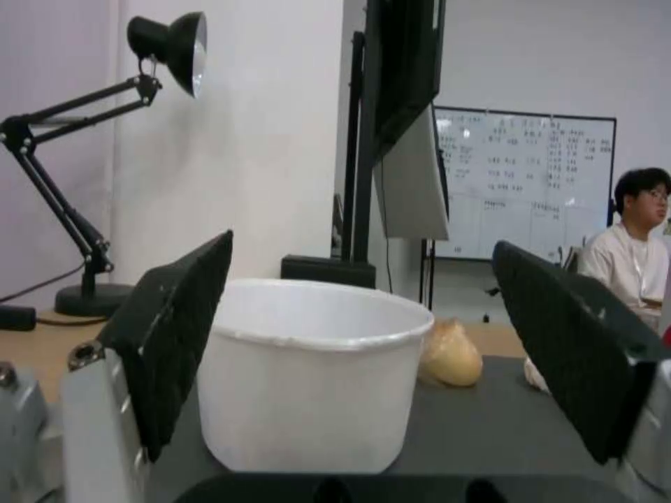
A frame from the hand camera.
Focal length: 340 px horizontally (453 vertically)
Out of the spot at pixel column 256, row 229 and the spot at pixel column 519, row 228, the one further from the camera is the spot at pixel column 519, row 228.
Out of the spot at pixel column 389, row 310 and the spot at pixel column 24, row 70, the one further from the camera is the spot at pixel column 24, row 70.
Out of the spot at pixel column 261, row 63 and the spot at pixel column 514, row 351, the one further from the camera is the spot at pixel column 261, row 63.
